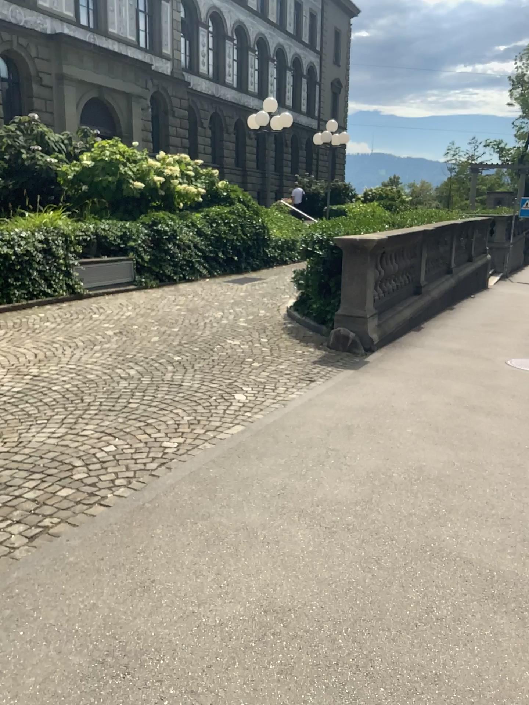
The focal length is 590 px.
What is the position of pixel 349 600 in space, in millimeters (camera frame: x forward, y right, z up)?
(2289, 337, -997)

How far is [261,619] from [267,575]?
0.91 ft

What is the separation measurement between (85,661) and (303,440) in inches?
89.5

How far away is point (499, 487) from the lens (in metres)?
3.45

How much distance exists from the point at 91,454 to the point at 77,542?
107 centimetres

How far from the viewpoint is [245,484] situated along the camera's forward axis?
3.28 metres

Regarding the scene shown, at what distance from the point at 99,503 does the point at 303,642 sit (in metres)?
1.39

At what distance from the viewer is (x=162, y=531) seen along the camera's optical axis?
2.74m

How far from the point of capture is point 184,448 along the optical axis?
149 inches

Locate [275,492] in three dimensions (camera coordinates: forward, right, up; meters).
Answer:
(3.19, 0.07, -0.81)

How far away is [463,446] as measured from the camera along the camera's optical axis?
405 cm

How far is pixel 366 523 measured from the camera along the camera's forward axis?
291 cm

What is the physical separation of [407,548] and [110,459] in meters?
1.82

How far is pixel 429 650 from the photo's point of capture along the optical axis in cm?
206

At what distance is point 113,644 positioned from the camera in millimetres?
1995

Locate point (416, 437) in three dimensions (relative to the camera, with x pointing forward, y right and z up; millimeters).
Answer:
(4145, 1077, -658)

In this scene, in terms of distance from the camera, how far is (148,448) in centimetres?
374

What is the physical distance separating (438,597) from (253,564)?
76 centimetres
